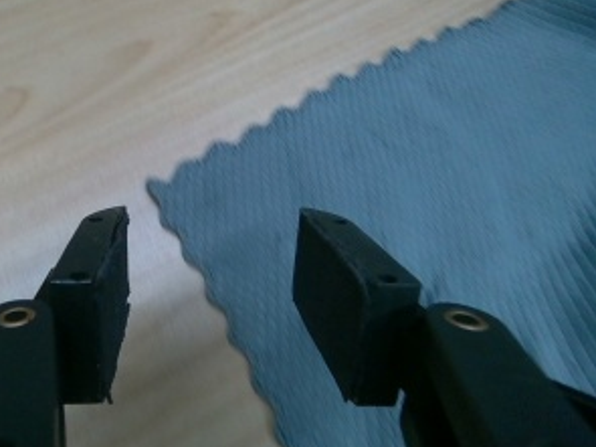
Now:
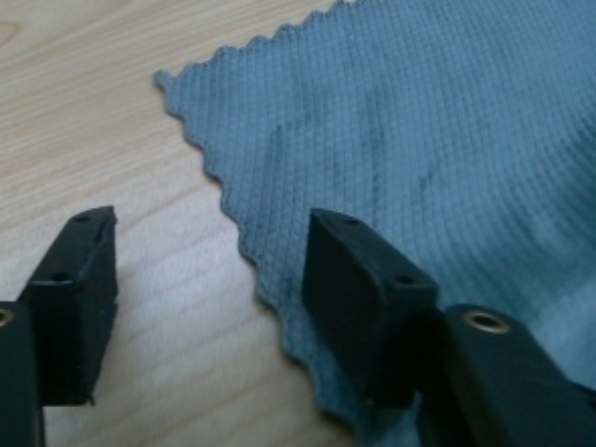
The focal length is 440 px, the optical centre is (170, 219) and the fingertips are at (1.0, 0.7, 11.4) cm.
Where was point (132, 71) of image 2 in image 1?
[144, 149]
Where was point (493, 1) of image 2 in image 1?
[496, 72]
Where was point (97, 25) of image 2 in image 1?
[108, 91]
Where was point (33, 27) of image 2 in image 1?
[42, 93]
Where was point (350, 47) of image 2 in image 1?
[349, 133]
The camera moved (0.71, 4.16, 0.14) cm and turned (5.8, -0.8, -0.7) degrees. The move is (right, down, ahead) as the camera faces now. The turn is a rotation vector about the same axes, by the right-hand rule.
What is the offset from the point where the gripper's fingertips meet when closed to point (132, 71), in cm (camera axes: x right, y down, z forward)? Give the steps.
In image 1: (144, 149)
Lens distortion: small
With the camera's turn undone = (144, 149) rotated by (-5.8, 0.8, 0.7) degrees = (151, 194)
Disparity in y = 194 - 71 = 123 px
Pixels from centre = 194 - 219 = -25 px
Depth = (focal length * move down - pixels from centre * move ahead) / disparity = (440 * 4.16 - (-25) * 0.14) / 123 = (1830.4 - (-3.5)) / 123 = 1833.9 / 123 = 14.9 cm
Right of the camera = (x - centre x) * depth / focal length = (132 - 170) * 14.9 / 440 = -1.3 cm
Down from the camera = (y - centre y) * depth / focal length = (71 - 219) * 14.9 / 440 = -5.0 cm
From the fingertips = (right, down, depth) - fingertips = (-1.3, -5.0, 14.9) - (1.0, 0.7, 11.4) = (-2.3, -5.7, 3.5) cm
Between the fingers? no
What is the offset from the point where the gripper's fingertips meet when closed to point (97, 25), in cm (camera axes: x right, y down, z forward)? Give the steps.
In image 1: (108, 91)
Lens distortion: small
With the camera's turn undone = (108, 91) rotated by (-5.8, 0.8, 0.7) degrees = (117, 138)
Disparity in y = 138 - 25 = 113 px
Pixels from centre = 138 - 219 = -81 px
Depth = (focal length * move down - pixels from centre * move ahead) / disparity = (440 * 4.16 - (-81) * 0.14) / 113 = (1830.4 - (-11.34)) / 113 = 1841.74 / 113 = 16.3 cm
Right of the camera = (x - centre x) * depth / focal length = (97 - 170) * 16.3 / 440 = -2.7 cm
Down from the camera = (y - centre y) * depth / focal length = (25 - 219) * 16.3 / 440 = -7.2 cm
From the fingertips = (right, down, depth) - fingertips = (-2.7, -7.2, 16.3) - (1.0, 0.7, 11.4) = (-3.7, -7.9, 4.9) cm
Between the fingers? no
